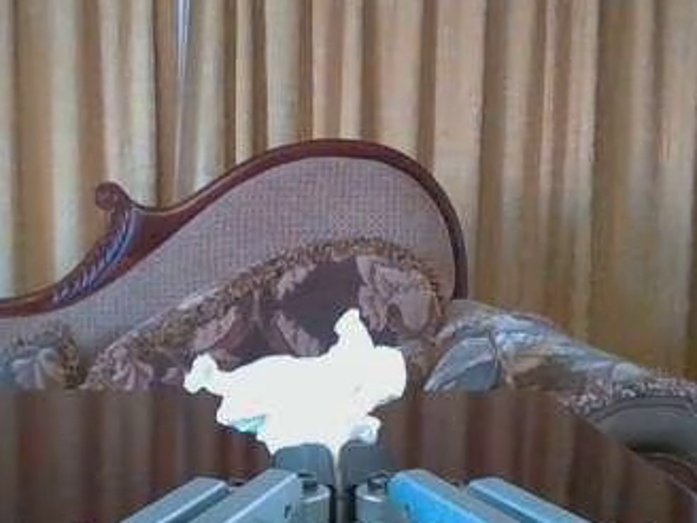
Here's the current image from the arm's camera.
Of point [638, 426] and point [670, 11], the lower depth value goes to point [638, 426].
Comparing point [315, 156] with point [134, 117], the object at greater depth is point [134, 117].
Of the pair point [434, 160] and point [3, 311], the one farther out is point [434, 160].
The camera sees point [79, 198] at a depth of 2.29 m.
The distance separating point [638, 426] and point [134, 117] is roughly 1.63 m.
